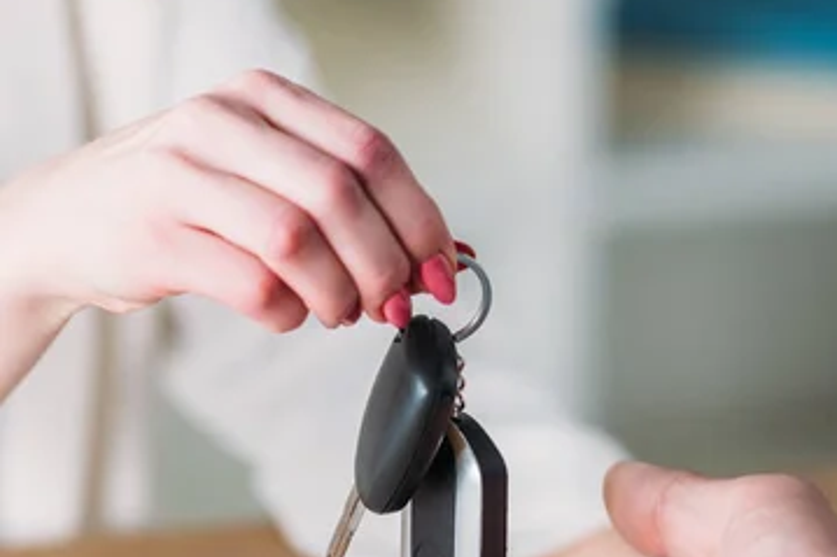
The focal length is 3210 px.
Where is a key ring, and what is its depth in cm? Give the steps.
Pixel: (483, 299)
Endpoints: (467, 339), (476, 262)
Size in the image = √((476 − 467)² + (339 − 262)²) = 78 px
Real size ≈ 2.2 cm
Depth = focal length × real size / size in the image = 3210 × 2.2 / 78 = 90.5 cm
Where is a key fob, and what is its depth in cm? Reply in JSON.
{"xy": [458, 544], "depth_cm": 90.6}
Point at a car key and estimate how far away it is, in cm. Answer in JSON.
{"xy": [406, 418], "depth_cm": 88.2}
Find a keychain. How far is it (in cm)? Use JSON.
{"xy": [434, 488], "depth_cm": 91.0}
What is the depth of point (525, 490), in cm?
118.8
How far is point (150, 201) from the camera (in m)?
0.93
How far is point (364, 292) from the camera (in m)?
0.90
